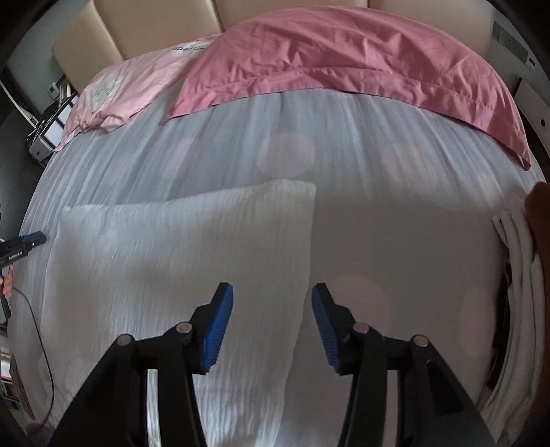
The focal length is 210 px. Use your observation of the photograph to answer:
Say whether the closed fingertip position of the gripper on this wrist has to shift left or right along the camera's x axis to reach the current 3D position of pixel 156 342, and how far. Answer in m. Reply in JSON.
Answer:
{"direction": "left", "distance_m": 0.046}

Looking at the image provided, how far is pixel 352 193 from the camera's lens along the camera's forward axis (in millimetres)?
197

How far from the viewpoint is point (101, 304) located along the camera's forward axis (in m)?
0.195

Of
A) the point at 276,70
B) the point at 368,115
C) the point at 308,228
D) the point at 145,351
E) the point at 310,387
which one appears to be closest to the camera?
the point at 145,351

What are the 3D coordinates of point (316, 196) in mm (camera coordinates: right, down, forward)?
(43, -34, 202)

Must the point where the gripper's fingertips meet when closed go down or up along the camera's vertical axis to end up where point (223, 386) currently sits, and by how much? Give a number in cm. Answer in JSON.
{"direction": "down", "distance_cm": 10.1}

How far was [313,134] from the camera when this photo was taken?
23.7cm

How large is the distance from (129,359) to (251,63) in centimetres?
39.4

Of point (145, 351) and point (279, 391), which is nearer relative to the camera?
point (145, 351)

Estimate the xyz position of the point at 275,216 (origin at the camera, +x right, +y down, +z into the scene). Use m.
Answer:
(0.003, -0.014, 0.201)

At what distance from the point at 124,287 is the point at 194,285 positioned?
0.336ft

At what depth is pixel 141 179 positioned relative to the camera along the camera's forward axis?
264mm

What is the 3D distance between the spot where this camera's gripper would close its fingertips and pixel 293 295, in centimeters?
4.7

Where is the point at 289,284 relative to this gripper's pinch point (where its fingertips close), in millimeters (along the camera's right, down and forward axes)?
(13, 9, 44)

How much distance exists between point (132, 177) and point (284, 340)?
1.019 ft

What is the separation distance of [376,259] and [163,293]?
0.208m

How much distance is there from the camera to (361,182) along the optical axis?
0.201m

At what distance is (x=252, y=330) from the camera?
163 mm

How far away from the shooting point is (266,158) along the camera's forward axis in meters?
0.233

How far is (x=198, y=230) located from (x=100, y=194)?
0.820 ft

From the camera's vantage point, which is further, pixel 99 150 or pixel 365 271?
pixel 99 150

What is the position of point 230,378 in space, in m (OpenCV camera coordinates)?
(-0.037, 0.128, 0.148)

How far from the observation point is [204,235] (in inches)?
8.10

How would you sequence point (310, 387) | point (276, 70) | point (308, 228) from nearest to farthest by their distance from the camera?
point (310, 387) < point (308, 228) < point (276, 70)

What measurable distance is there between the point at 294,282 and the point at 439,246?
0.150 metres

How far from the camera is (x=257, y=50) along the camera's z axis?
10.22 inches
